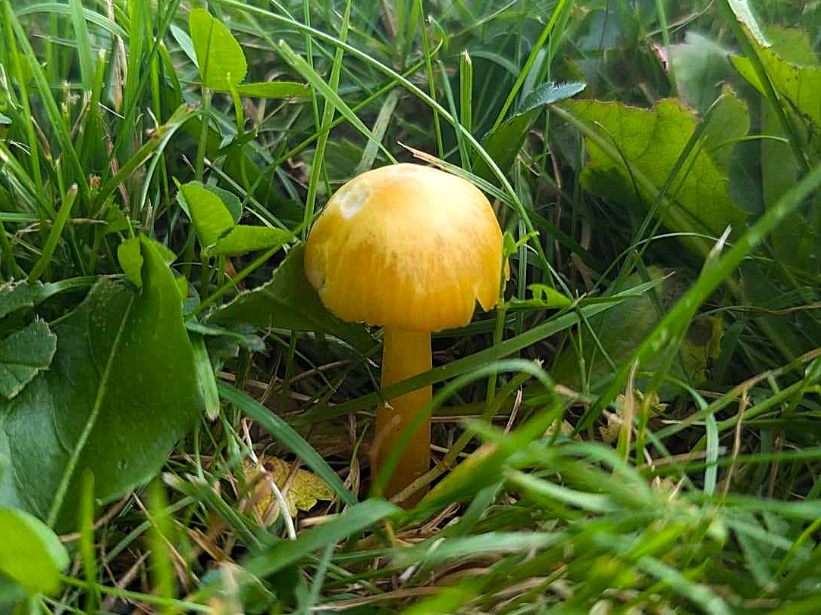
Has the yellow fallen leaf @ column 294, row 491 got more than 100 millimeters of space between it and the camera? yes
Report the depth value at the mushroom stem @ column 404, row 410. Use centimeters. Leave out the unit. 20.7
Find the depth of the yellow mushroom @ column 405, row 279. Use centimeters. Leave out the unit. 18.0
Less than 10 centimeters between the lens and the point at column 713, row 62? no
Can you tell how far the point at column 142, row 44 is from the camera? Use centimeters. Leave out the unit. 20.4
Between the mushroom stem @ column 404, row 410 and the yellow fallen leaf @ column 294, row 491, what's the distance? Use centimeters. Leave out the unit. 2.4
